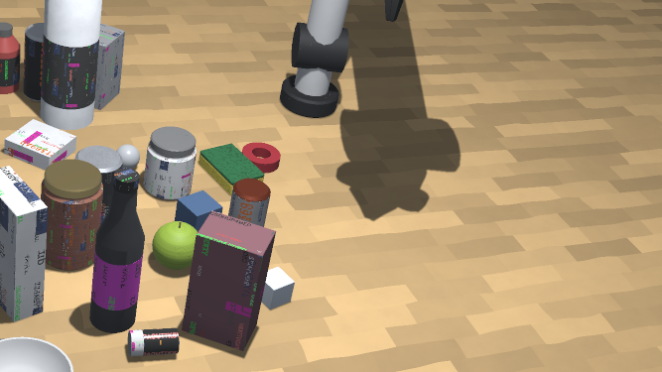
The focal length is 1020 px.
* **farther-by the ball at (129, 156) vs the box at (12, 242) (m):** 0.37
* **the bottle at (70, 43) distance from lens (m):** 1.60
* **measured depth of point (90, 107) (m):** 1.69
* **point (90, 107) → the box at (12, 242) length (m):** 0.50
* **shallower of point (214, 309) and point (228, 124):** point (214, 309)
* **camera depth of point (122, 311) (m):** 1.31
